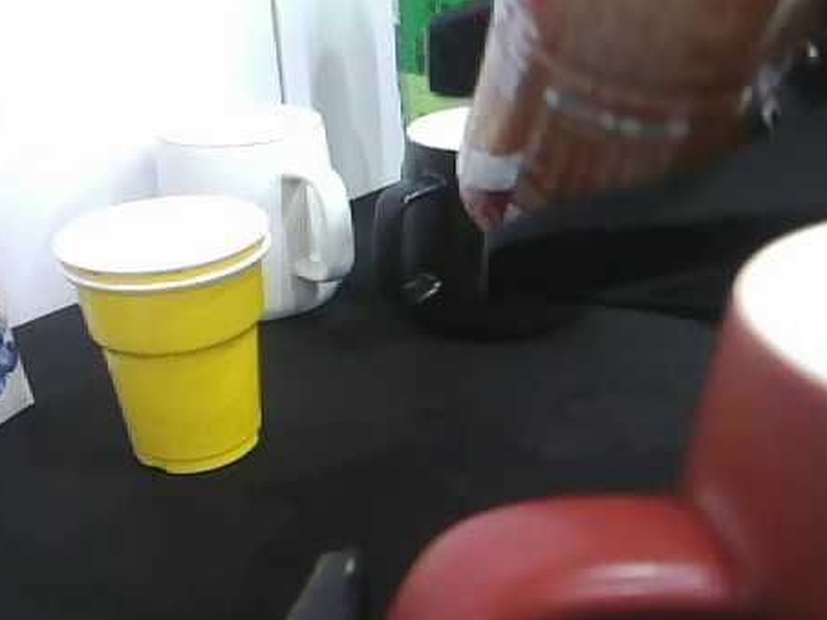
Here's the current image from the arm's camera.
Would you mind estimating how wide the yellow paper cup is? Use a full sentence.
Side to side, the width of the yellow paper cup is about 5.7 cm.

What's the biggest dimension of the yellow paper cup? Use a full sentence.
The longest visible dimension of the yellow paper cup is 9.9 cm.

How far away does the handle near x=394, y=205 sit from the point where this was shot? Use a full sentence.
In camera coordinates, the handle near x=394, y=205 has a depth of 37.9 cm.

